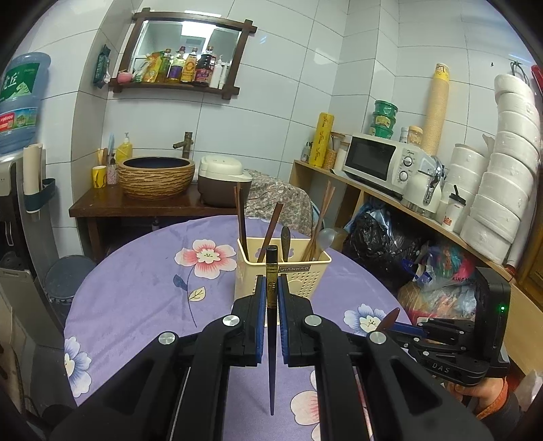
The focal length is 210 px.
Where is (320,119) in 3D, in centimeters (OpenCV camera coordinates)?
(30.4, -68.2, 116.8)

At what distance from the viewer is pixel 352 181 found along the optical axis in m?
1.00

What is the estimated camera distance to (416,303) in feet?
1.97

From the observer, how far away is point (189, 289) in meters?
0.40

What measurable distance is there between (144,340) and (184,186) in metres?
0.72

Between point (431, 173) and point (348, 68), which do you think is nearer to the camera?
point (431, 173)

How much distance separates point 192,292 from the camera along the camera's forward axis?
15.35 inches

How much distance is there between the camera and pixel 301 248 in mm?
376

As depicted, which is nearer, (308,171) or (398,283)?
(398,283)

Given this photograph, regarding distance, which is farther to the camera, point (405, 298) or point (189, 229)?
point (405, 298)

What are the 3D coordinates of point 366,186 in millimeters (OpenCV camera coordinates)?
(489, -215, 991)

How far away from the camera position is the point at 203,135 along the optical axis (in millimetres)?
1093

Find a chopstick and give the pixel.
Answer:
(271,339)

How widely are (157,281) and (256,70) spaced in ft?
4.15

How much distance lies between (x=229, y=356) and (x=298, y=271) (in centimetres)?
25.0

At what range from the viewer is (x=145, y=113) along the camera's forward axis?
877 millimetres

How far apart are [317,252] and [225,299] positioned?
0.20 meters

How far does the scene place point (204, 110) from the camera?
102.6cm
